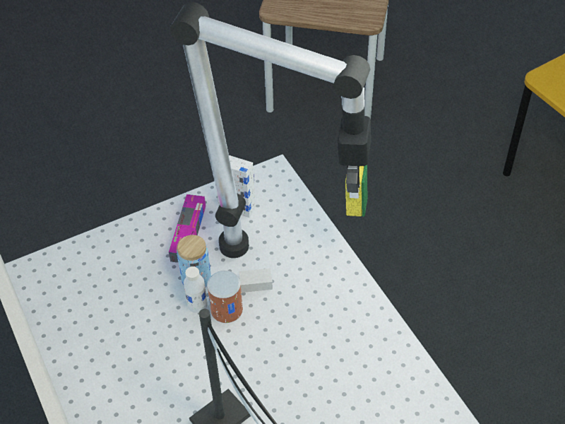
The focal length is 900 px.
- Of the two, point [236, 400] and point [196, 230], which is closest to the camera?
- The nearer one is point [236, 400].
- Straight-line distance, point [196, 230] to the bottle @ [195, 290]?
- Best guess: 0.24 m.
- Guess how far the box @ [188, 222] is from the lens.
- About 2.19 m from the camera.
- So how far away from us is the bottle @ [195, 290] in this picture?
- 2.00 m.
